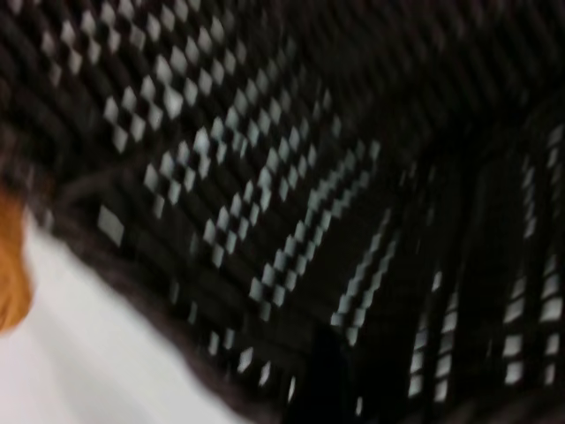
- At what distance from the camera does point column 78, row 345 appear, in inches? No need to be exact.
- Around 13 inches
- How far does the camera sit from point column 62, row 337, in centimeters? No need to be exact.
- Around 33 centimeters
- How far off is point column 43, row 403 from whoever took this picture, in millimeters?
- Around 326 millimeters
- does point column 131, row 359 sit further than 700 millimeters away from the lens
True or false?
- False
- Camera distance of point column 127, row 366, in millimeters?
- Around 327 millimeters
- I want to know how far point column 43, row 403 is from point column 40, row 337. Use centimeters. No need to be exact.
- Around 4 centimeters
